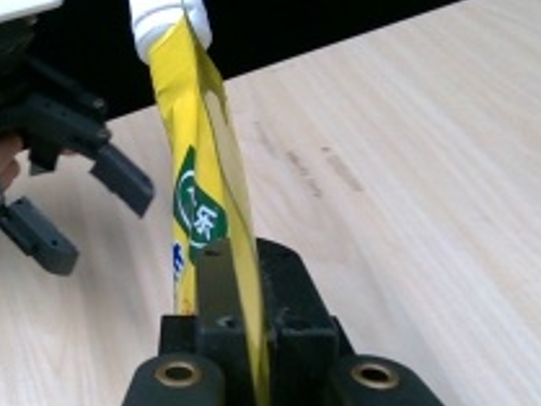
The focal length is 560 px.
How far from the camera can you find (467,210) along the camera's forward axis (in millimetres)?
374

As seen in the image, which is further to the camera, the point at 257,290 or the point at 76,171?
the point at 76,171

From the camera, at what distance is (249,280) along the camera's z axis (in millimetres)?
91

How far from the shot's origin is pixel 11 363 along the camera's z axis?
317 mm

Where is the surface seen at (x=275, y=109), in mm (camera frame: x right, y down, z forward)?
(2, -74, 461)

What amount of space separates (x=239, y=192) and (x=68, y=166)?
0.360 m

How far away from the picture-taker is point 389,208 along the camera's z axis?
1.249 ft

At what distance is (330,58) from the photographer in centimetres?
50.1

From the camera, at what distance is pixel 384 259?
1.155 ft

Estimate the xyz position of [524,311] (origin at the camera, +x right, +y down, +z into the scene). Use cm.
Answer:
(13.5, 5.9, 32.3)

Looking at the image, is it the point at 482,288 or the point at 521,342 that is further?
the point at 482,288

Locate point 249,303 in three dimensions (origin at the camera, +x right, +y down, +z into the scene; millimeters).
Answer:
(-3, 15, 86)

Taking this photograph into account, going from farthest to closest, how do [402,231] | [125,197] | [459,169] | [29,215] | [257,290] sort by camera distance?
1. [459,169]
2. [402,231]
3. [125,197]
4. [29,215]
5. [257,290]

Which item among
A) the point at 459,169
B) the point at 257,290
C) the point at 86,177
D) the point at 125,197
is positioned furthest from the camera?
the point at 86,177

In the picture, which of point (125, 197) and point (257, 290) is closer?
point (257, 290)

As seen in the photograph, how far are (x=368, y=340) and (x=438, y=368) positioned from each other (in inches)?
1.47

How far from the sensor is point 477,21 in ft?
1.693

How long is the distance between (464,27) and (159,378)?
50.7 centimetres

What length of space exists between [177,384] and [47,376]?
0.283m

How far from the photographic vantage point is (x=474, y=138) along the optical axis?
0.418 metres

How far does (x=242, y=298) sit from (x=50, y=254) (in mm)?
193

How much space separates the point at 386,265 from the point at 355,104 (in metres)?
0.154

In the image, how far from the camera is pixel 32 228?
0.250 metres
